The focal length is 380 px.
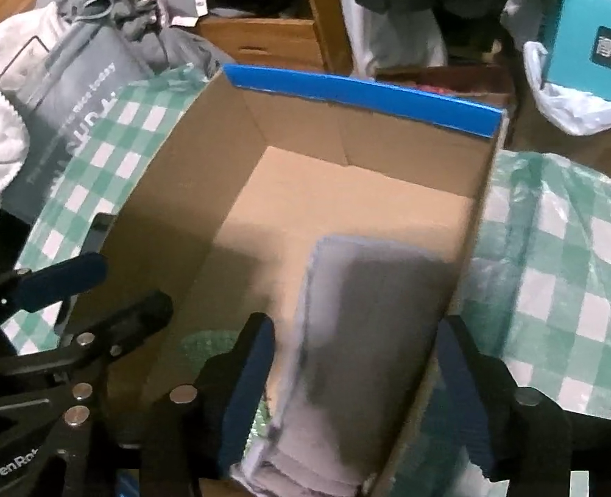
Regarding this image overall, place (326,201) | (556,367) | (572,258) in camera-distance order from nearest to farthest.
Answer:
1. (556,367)
2. (572,258)
3. (326,201)

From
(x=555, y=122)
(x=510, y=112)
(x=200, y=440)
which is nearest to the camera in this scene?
(x=200, y=440)

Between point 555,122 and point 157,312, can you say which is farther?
point 555,122

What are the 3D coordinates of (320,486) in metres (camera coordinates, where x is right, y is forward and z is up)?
(0.004, 0.191, -0.141)

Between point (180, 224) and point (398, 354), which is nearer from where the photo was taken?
point (398, 354)

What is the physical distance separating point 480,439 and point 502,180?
0.877 ft

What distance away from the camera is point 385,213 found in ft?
1.01

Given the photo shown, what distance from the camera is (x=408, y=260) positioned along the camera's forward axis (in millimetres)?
270

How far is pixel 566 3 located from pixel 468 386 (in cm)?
44.6

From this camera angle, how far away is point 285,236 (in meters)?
0.33

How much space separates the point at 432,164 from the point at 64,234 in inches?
17.55

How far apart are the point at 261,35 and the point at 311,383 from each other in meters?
0.79

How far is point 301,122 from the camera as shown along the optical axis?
0.30 m

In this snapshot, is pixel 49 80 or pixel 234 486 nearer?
pixel 234 486

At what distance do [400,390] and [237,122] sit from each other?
25.6 centimetres

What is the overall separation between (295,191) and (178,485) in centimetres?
30.3

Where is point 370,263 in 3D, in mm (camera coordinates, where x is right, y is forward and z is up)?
(48, 275, -11)

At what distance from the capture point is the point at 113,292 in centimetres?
25.9

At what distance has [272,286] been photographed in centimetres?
31.4

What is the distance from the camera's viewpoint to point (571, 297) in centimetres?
23.2

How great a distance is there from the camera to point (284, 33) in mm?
725

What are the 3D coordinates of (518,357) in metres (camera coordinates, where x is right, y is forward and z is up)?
(0.146, 0.226, -0.079)

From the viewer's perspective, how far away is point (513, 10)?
1.377 feet
